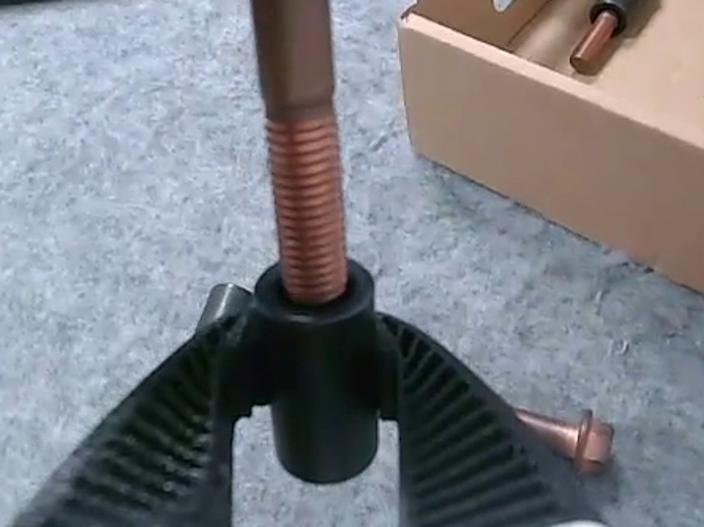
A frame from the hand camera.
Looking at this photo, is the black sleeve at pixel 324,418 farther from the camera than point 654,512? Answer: no
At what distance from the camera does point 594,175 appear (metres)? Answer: 0.229
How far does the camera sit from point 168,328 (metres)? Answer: 0.265
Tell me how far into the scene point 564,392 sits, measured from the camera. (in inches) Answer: 9.1
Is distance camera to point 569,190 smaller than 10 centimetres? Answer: no
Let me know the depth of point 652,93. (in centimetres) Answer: 29.5
